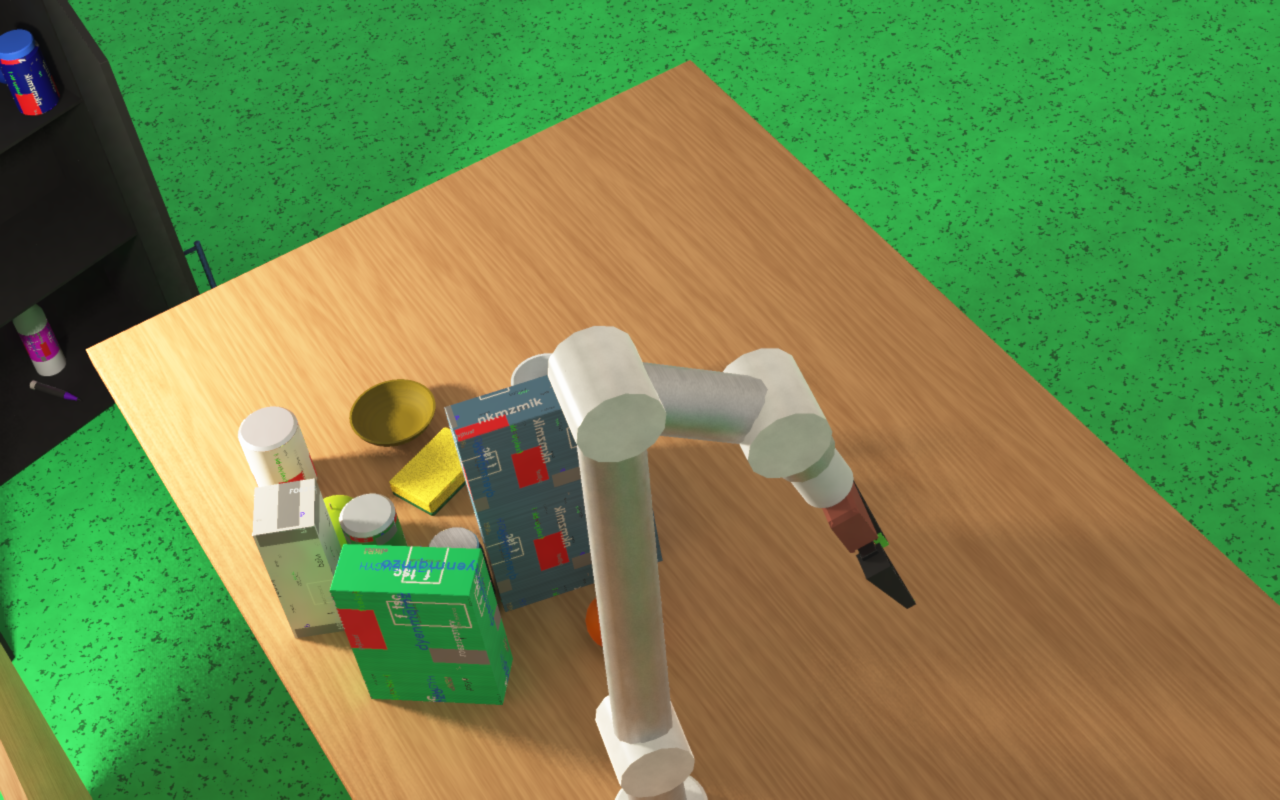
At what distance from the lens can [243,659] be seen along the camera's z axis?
358.7 cm

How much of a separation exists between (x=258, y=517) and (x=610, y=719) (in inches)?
19.84

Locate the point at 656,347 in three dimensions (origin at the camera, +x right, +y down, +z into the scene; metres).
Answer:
(0.021, -0.068, 2.726)

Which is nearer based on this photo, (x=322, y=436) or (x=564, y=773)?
(x=564, y=773)

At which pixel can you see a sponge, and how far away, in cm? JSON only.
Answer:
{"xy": [431, 475], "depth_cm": 259.0}

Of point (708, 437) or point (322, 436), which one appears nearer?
point (708, 437)

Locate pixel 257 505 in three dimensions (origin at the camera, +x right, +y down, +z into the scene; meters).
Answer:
(-0.432, 0.119, 2.364)

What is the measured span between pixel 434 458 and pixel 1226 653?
0.973 meters

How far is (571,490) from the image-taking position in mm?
2350

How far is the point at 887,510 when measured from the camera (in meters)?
2.494

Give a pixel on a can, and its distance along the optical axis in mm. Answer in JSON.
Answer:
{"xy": [275, 447], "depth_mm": 2543}

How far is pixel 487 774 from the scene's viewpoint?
7.589 feet

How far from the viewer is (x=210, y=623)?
3650 mm

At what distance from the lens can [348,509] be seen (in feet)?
8.004

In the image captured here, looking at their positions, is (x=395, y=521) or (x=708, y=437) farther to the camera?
(x=395, y=521)

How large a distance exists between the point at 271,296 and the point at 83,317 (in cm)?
145.3

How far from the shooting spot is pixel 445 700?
2.382 metres

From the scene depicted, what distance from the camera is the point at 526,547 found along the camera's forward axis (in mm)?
2393

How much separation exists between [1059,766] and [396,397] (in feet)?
3.223
